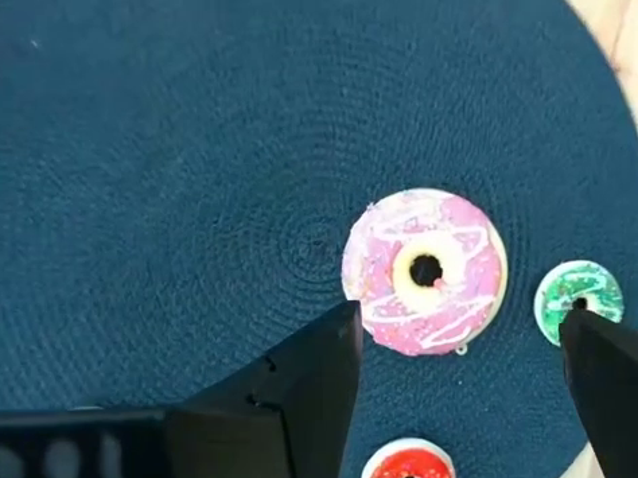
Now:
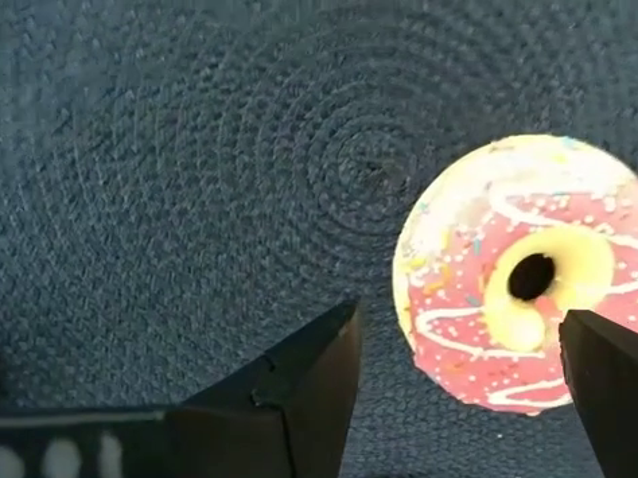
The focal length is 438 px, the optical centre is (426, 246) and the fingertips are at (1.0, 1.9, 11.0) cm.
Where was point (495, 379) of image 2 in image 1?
[420, 332]
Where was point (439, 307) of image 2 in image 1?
[371, 301]
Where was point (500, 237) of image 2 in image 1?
[388, 252]
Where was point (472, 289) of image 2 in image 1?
[385, 285]
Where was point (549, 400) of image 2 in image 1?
[457, 335]
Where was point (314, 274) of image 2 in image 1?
[305, 316]
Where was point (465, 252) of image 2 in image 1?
[372, 267]
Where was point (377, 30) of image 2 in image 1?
[295, 172]
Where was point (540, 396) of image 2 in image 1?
[450, 334]
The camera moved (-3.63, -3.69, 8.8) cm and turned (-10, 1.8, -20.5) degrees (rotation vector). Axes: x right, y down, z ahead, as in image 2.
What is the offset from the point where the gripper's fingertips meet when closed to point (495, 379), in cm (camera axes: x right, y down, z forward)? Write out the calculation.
Same point in image 1: (420, 332)
Lens distortion: small
Without the rotation = (420, 332) rotated by (10, -1.8, 20.5) degrees = (391, 246)
Shift in y = 246 - 379 = -133 px
Pixels from centre = 246 - 246 = 0 px
Depth = (focal length * move down - pixels from centre * move ahead) / shift = (438 * (-3.69) - 0 * 8.8) / (-133) = (-1616.22 - 0) / (-133) = -1616.22 / (-133) = 12.2 cm
Right of the camera = (x - centre x) * depth / focal length = (495 - 426) * 12.2 / 438 = 1.9 cm
Down from the camera = (y - centre y) * depth / focal length = (379 - 246) * 12.2 / 438 = 3.7 cm
From the fingertips = (right, down, depth) - fingertips = (1.9, 3.7, 12.2) - (1.0, 1.9, 11.0) = (0.9, 1.8, 1.2) cm
Is that point where the fingertips would close? no
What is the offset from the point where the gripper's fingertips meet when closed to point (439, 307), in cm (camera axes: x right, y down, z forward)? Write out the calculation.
Same point in image 1: (371, 301)
Lens distortion: small
Without the rotation = (371, 301) rotated by (10, -1.8, 20.5) degrees = (355, 201)
Shift in y = 201 - 307 = -106 px
Pixels from centre = 201 - 246 = -45 px
Depth = (focal length * move down - pixels from centre * move ahead) / shift = (438 * (-3.69) - (-45) * 8.8) / (-106) = (-1616.22 - (-396)) / (-106) = -1220.22 / (-106) = 11.5 cm
Right of the camera = (x - centre x) * depth / focal length = (439 - 426) * 11.5 / 438 = 0.3 cm
Down from the camera = (y - centre y) * depth / focal length = (307 - 246) * 11.5 / 438 = 1.6 cm
From the fingertips = (right, down, depth) - fingertips = (0.3, 1.6, 11.5) - (1.0, 1.9, 11.0) = (-0.7, -0.3, 0.5) cm
Is that point where the fingertips would close? maybe
